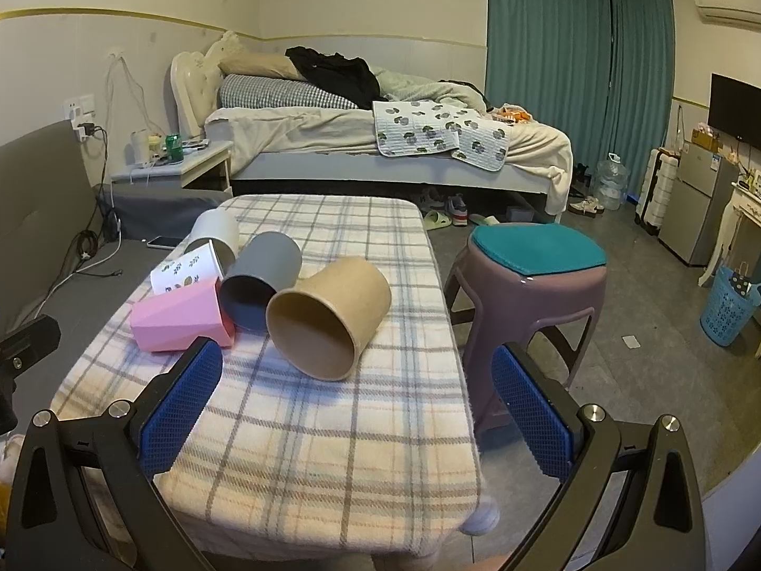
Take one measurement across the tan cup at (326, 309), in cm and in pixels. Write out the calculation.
Physical size ≈ 11.3 cm
Edge pixels: (294, 365), (357, 257)
Apparent size = √((357 - 294)² + (365 - 257)²) = 125 px
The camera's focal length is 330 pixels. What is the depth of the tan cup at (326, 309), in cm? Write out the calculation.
Depth = focal length · physical size / apparent size = 330 · 11.3 / 125 = 29.8 cm
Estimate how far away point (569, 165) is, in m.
1.405
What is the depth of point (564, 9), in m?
2.079
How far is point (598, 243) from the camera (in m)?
1.597
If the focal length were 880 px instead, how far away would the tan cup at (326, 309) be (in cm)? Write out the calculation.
Depth = focal length · physical size / apparent size = 880 · 11.3 / 125 = 79.6 cm
